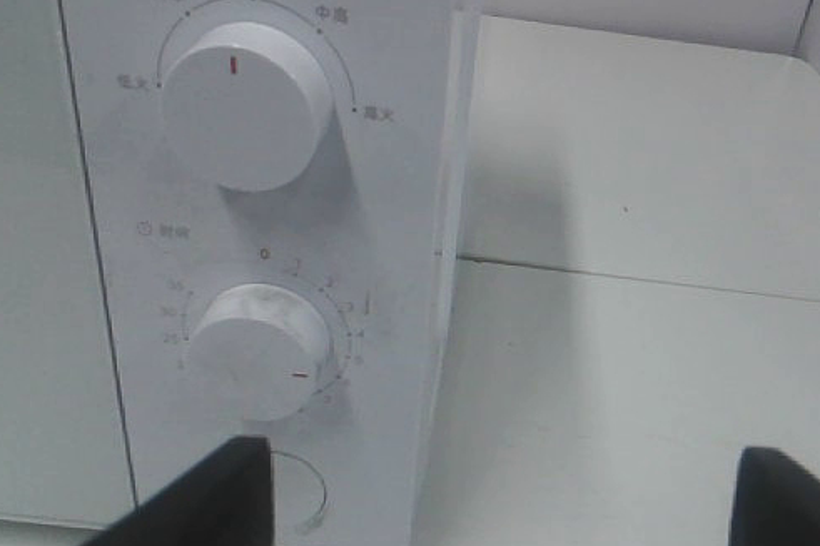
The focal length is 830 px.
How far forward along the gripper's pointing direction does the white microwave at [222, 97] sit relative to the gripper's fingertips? 0.095 metres
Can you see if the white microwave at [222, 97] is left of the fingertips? yes
